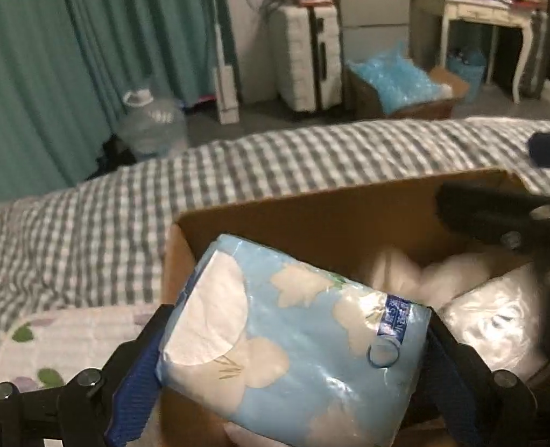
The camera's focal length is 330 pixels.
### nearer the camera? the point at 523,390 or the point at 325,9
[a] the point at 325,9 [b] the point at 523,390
[b] the point at 523,390

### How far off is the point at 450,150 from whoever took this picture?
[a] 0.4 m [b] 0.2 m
[a] 0.4 m

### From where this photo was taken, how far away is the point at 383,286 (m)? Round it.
0.2 m

